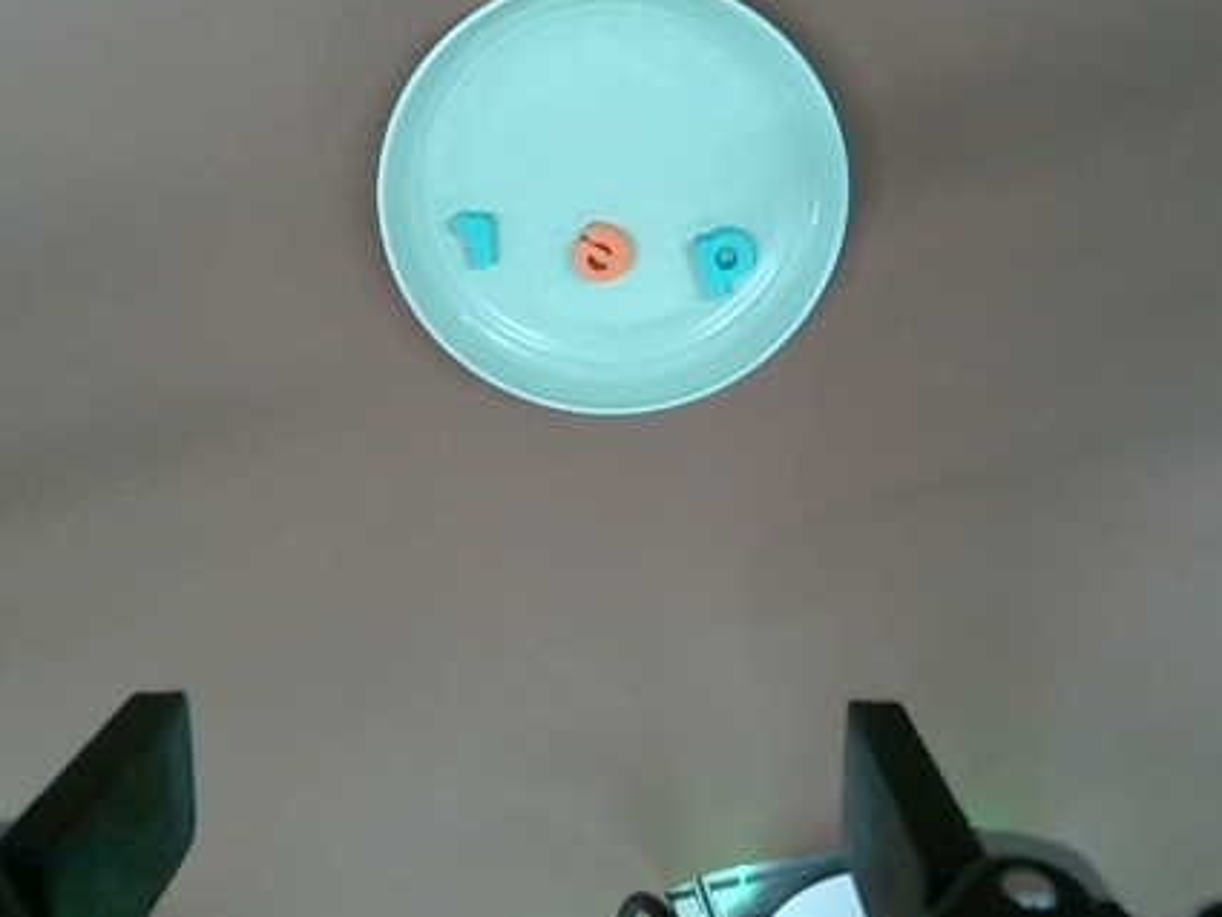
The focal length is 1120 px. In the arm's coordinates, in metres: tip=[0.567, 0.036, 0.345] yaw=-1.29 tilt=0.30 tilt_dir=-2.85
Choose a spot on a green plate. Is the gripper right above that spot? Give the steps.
Green plate: at (596, 84)
Spot straight below the gripper: (565, 138)
Gap right in the image ≈ 0.013 m
Gap up in the image ≈ 0.024 m
Image right, in the arm's axes = (cos(yaw), sin(yaw)) = (cos(-1.29), sin(-1.29)) = (0.277, -0.961)
Image up, in the arm's axes = (-sin(yaw), cos(yaw)) = (0.961, 0.277)
Move = gap right * image right + gap up * image up = 0.013 * (0.277, -0.961) + 0.024 * (0.961, 0.277) = (0.027, -0.006) m
New position = tip + move = (0.567, 0.036) + (0.027, -0.006) = (0.594, 0.030) m
Length of the move = sqrt(0.027^2 + (-0.006)^2) = 0.028 m
Lined up (within 0.02 m)? 0.028 >= 0.02, so no
